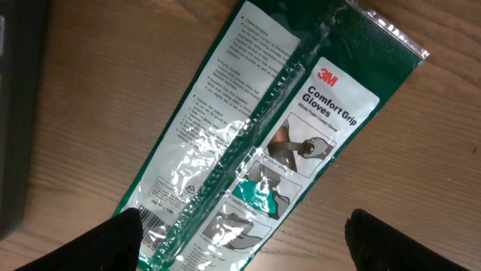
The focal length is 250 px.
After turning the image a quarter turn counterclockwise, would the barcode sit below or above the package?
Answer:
below
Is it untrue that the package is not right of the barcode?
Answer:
yes
